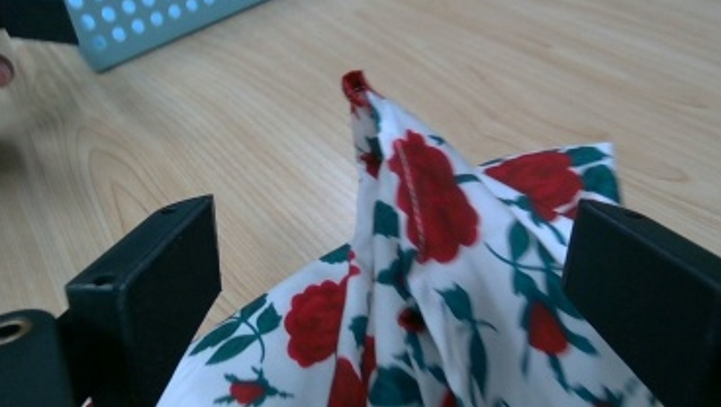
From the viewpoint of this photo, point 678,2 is 0.328 m away.
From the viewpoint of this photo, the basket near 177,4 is 0.323 m away.
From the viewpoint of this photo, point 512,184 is 0.179 m away.
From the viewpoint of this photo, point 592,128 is 0.245 m away.
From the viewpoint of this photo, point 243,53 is 0.320 m away.
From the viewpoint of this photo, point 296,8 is 0.363 m away.
